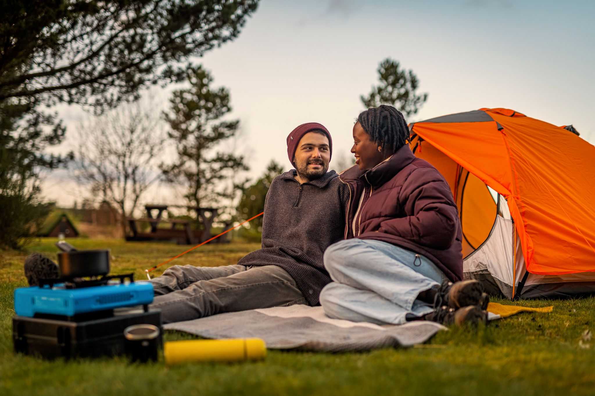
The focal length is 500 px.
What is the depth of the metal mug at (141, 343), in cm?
201.2
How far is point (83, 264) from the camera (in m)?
2.115
